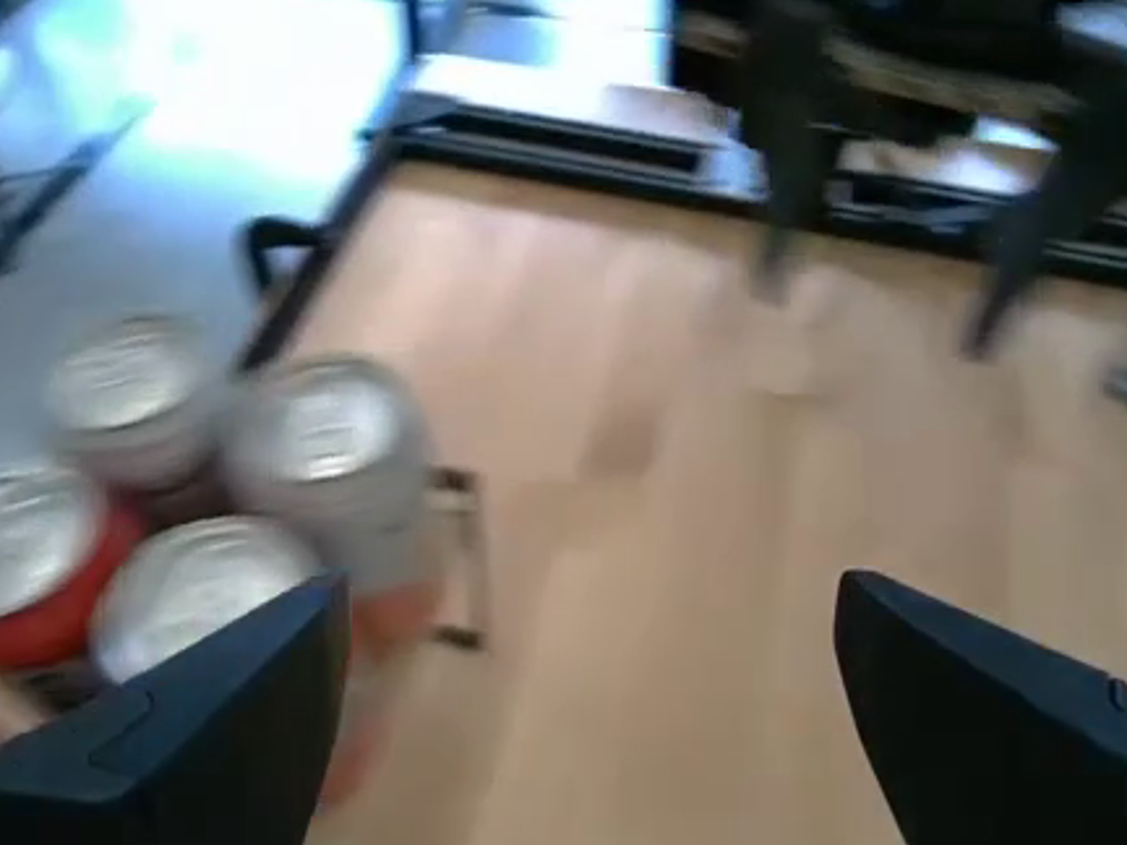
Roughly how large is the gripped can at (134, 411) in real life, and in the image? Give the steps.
Physical size ≈ 6.3 cm
Edges: (134, 316), (134, 499)
Apparent size = 499 - 316 = 183 px
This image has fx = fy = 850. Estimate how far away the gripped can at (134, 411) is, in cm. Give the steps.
Depth = focal length × physical size / apparent size = 850 × 6.3 / 183 = 29.3 cm
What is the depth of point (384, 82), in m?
2.38
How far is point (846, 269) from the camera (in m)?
0.69
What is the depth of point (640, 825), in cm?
44.7
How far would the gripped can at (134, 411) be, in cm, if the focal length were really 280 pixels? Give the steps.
Depth = focal length × physical size / apparent size = 280 × 6.3 / 183 = 9.6 cm
